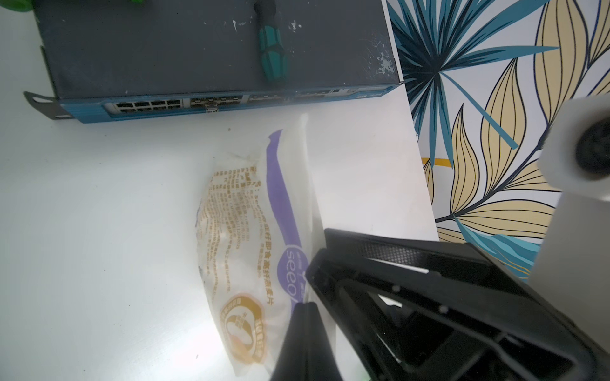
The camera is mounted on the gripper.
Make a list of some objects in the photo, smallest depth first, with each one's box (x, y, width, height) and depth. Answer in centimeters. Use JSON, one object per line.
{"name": "teal screwdriver", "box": [254, 0, 34, 84], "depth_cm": 23.9}
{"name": "green object", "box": [259, 25, 28, 57], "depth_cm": 23.9}

